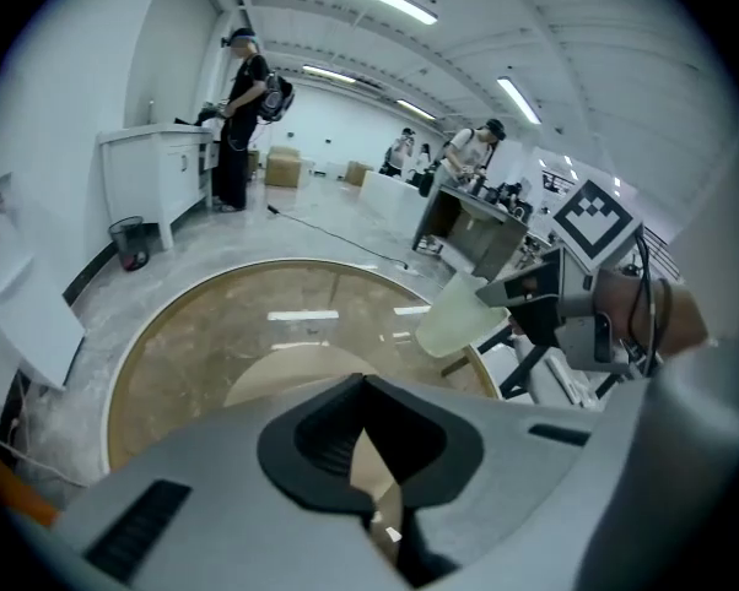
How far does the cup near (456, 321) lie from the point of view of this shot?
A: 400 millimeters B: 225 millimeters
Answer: B
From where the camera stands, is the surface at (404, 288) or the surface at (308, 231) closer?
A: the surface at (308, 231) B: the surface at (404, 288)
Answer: B
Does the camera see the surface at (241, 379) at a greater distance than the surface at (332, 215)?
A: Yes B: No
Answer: B
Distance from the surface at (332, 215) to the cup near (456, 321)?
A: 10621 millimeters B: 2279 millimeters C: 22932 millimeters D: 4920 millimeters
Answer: B
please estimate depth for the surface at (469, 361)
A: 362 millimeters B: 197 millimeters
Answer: A
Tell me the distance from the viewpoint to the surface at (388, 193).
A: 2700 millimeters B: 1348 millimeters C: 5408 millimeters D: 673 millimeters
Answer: A
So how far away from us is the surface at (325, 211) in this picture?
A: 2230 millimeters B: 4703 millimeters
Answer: A
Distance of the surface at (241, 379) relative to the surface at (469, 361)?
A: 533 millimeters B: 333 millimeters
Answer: A
